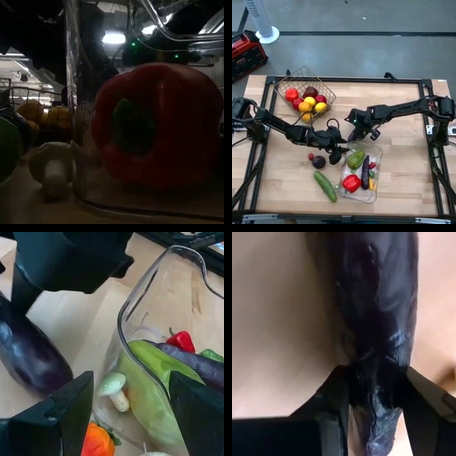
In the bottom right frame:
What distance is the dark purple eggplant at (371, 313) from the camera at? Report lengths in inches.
The dark purple eggplant at (371, 313) sits about 3.0 inches away.
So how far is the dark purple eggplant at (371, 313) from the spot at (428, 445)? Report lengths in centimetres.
Around 5.1 centimetres, point to point.
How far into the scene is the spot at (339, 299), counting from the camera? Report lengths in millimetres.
About 77 millimetres.
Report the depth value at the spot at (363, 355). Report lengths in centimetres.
I'd say 8.4 centimetres.
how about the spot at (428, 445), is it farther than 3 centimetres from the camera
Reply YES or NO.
YES
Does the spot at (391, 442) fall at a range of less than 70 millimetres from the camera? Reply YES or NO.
NO
